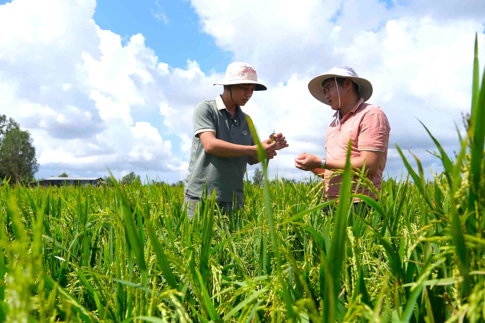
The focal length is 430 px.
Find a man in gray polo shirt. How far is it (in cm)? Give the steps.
Position in the image: (226, 141)
Opposite edges: (191, 218), (245, 63)
Span in pixels = sqrt((245 - 191)^2 + (218 - 63)^2) = 164 px
Real span ≈ 100.8 cm
Depth = focal length * real span / span in pixels = 430 * 100.8 / 164 = 264.3 cm
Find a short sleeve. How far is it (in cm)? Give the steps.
Position in the image: (374, 131)
Opposite edges: (371, 150), (377, 107)
Span in pixels = sqrt((377 - 371)^2 + (150 - 107)^2) = 43 px
Real span ≈ 22.1 cm
Depth = focal length * real span / span in pixels = 430 * 22.1 / 43 = 221.0 cm
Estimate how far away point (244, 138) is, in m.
2.819
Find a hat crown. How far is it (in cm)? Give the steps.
Position in the image: (241, 72)
Opposite edges: (225, 71), (257, 74)
Span in pixels = sqrt((257 - 225)^2 + (74 - 71)^2) = 32 px
Real span ≈ 19.7 cm
Depth = focal length * real span / span in pixels = 430 * 19.7 / 32 = 264.7 cm
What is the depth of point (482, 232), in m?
1.030
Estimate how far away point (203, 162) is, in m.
2.637
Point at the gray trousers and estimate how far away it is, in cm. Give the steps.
Position in the image: (221, 204)
Opposite edges: (183, 205), (242, 207)
Span in pixels = sqrt((242 - 183)^2 + (207 - 205)^2) = 59 px
Real span ≈ 35.5 cm
Depth = focal length * real span / span in pixels = 430 * 35.5 / 59 = 258.7 cm
